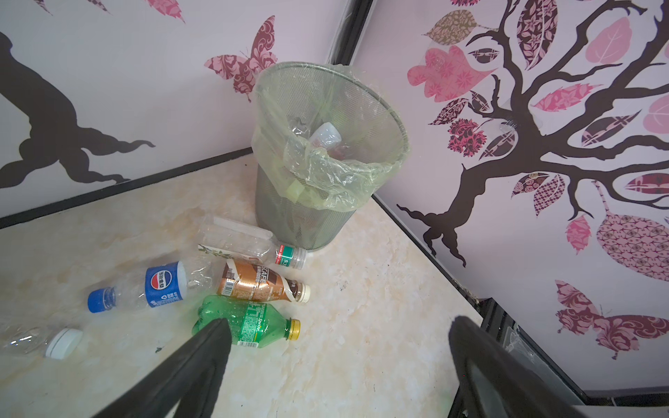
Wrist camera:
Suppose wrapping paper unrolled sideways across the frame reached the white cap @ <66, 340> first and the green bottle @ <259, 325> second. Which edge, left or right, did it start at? Left
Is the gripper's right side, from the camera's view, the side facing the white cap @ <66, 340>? No
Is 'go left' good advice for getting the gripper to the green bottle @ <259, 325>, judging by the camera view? Yes
